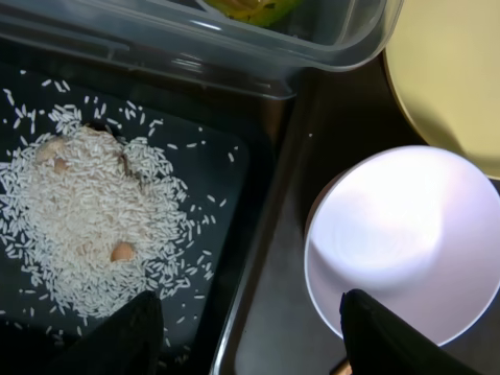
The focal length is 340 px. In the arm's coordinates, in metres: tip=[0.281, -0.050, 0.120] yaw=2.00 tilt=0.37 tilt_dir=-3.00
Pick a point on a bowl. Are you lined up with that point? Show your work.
Bowl: pixel (407, 240)
Where the gripper would land: (225, 219)
Gap right in the image ~ 0.125 m
Gap up in the image ~ -0.014 m
Image right, in the arm's axes = (cos(yaw), sin(yaw)) = (cos(2.00), sin(2.00)) = (-0.416, 0.909)
Image up, in the arm's axes = (-sin(yaw), cos(yaw)) = (-0.909, -0.416)
Move = gap right * image right + gap up * image up = 0.125 * (-0.416, 0.909) + (-0.014) * (-0.909, -0.416) = (-0.039, 0.119) m
Goal = tip + move = (0.281, -0.050) + (-0.039, 0.119) = (0.242, 0.069) m
Length of the move = sqrt((-0.039)**2 + 0.119**2) = 0.125 m
Lined up (within 0.02 m)? 0.125 >= 0.02, so no
